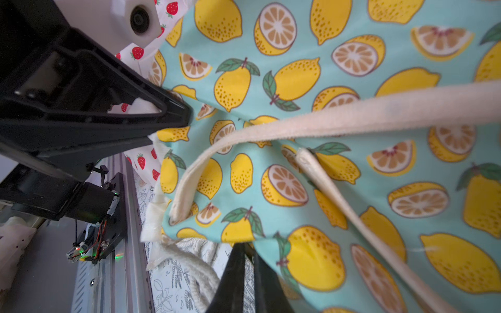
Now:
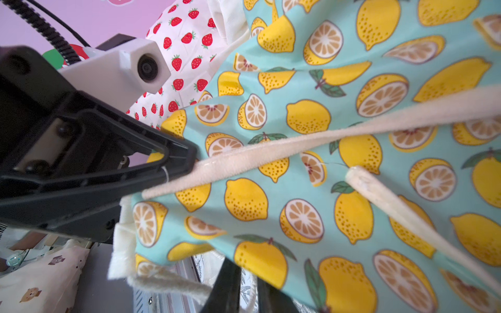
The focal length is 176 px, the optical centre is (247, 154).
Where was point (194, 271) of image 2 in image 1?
[144, 253]
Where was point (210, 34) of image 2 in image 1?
[175, 2]
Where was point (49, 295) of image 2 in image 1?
out of view
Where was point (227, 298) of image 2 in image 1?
on the gripper
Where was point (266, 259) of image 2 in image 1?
moved
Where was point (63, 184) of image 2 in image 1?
moved
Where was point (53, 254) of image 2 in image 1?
out of view
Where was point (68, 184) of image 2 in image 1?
moved
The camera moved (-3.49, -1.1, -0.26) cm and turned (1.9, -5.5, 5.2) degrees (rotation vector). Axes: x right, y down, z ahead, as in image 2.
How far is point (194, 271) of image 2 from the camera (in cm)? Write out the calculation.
Same point in image 1: (144, 253)
Lens distortion: small, but non-square pixels can throw off triangulation
Depth by eye ≈ 27.2 cm
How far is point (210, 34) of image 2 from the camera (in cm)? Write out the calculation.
Same point in image 1: (175, 2)
Lens distortion: small, but non-square pixels can throw off triangulation
Depth by eye ≈ 22.2 cm
